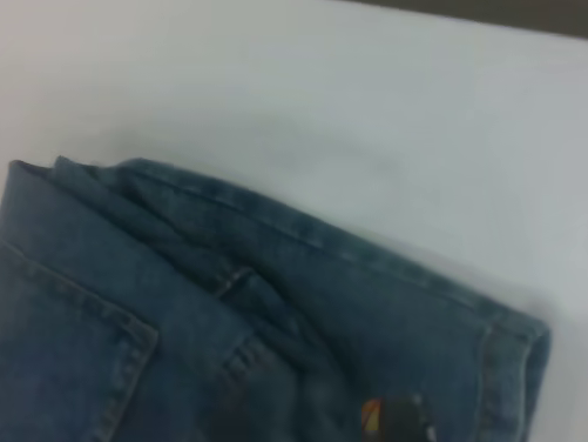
### What's the camera's distance to point column 224, row 223?
(A) 11.3 cm
(B) 6.2 cm
(C) 37.1 cm
(D) 20.5 cm
(C)

### Say which is more distant from the camera: point column 582, row 72 or point column 237, row 21.
(A) point column 237, row 21
(B) point column 582, row 72
(A)

### From the camera, how far is point column 492, row 286?
(A) 15.3 cm
(B) 33.6 cm
(C) 10.3 cm
(D) 22.6 cm
(B)

### what is distance of point column 331, row 185 to the camera
(A) 52.1 cm
(B) 36.7 cm
(B)

### Distance between point column 582, row 72 and point column 237, row 21 please
(A) 18.0 cm
(B) 30.2 cm
(A)

